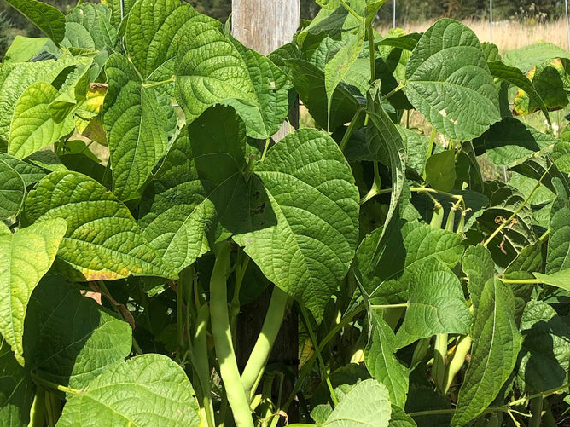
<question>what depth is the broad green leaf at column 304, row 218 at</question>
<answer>Roughly 81.6 cm</answer>
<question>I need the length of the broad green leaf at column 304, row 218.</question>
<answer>Roughly 12.4 cm</answer>
